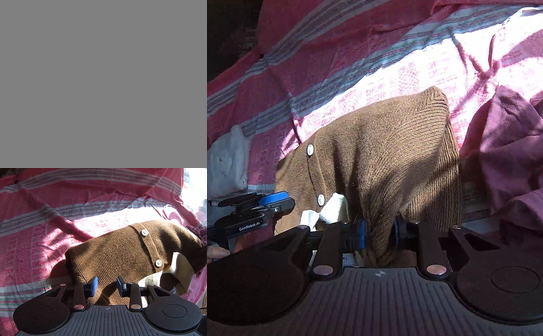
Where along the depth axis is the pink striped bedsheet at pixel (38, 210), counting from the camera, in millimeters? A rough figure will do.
The depth is 243 mm.

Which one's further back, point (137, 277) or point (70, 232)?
Point (70, 232) is more distant.

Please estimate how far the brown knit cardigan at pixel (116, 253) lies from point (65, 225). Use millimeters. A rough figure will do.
I get 156 mm.

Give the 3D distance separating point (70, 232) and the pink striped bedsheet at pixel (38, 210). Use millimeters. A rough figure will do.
It comes to 174 mm.

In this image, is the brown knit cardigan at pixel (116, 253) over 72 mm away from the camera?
yes

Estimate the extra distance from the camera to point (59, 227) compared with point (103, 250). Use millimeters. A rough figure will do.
58 mm farther.

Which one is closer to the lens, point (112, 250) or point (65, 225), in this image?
The nearer one is point (112, 250).

